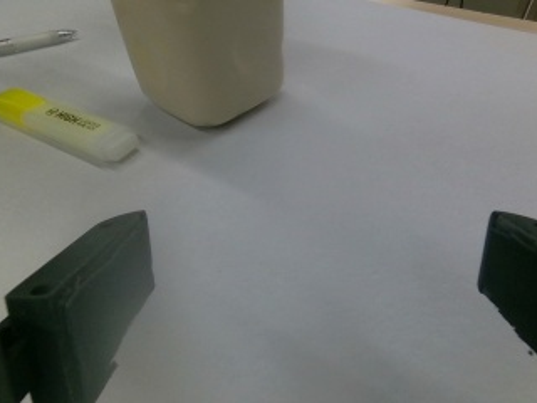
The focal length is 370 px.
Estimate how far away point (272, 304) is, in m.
0.14
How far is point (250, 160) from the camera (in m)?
0.21
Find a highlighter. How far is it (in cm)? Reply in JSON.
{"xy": [89, 138], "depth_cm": 20.7}
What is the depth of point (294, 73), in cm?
28.4
